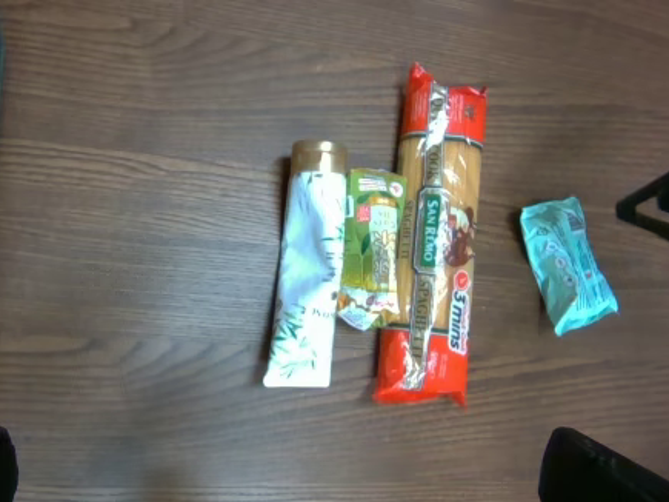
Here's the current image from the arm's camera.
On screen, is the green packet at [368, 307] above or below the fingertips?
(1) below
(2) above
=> 2
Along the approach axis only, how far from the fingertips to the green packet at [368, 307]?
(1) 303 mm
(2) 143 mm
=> 1
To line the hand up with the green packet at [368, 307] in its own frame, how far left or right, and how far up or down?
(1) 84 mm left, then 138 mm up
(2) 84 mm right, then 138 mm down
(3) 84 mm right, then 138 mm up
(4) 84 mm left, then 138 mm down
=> 2
